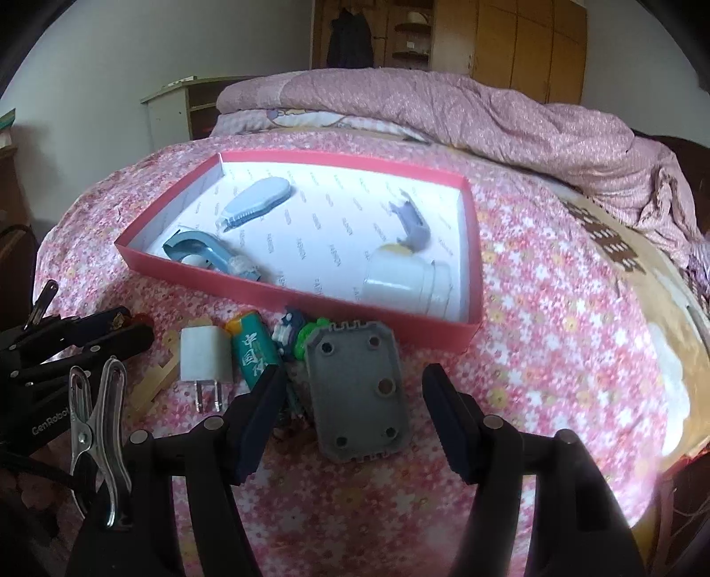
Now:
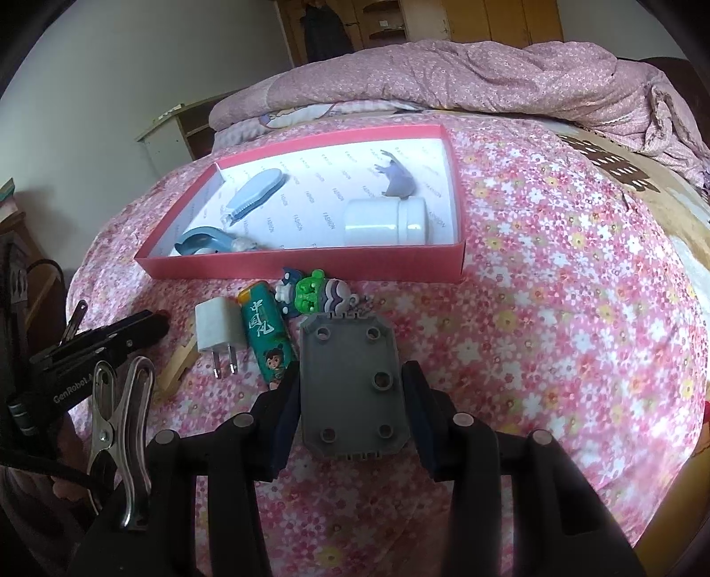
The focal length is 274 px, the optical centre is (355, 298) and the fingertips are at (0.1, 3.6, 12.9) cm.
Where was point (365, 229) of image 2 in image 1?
[384, 288]
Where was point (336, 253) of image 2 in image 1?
[345, 306]
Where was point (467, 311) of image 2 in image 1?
[465, 384]
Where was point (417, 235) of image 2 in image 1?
[438, 308]
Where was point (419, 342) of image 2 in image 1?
[417, 408]
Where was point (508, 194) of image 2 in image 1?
[515, 265]
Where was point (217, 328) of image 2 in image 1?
[205, 362]
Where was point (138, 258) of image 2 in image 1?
[119, 245]
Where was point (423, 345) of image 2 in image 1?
[420, 412]
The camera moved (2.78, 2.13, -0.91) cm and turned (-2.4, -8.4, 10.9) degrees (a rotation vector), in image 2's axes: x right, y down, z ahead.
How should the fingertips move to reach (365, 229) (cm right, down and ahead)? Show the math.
Same point in image 1: (384, 288)
Lens distortion: small
Without the rotation = (384, 288) rotated by (2.4, 8.4, -10.9) degrees = (422, 267)
Shift in x = 422 - 365 = 57 px
Pixels from centre = 422 - 355 = 67 px
Depth = (focal length × move right - pixels from centre × move ahead) / shift = (274 × 2.78 - 67 × (-0.91)) / 57 = (761.72 - (-60.97)) / 57 = 822.69 / 57 = 14.4 cm
Right of the camera = (x - centre x) × depth / focal length = (365 - 355) × 14.4 / 274 = 0.5 cm
Down from the camera = (y - centre y) × depth / focal length = (229 - 298) × 14.4 / 274 = -3.6 cm
Offset = (right, down, depth) - fingertips = (0.5, -3.6, 14.4) - (0.1, 3.6, 12.9) = (0.4, -7.2, 1.5) cm
Would the fingertips close on that exact spot? no
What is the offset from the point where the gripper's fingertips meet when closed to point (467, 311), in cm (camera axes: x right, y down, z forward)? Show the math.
Same point in image 1: (465, 384)
Lens distortion: too large to triangulate
Depth by eye ≈ 13.9 cm
Right of the camera ≈ 6.1 cm
Down from the camera ≈ 0.7 cm
Offset = (right, down, depth) - fingertips = (6.1, 0.7, 13.9) - (0.1, 3.6, 12.9) = (6.0, -2.9, 1.0) cm
Would the fingertips close on that exact spot? no
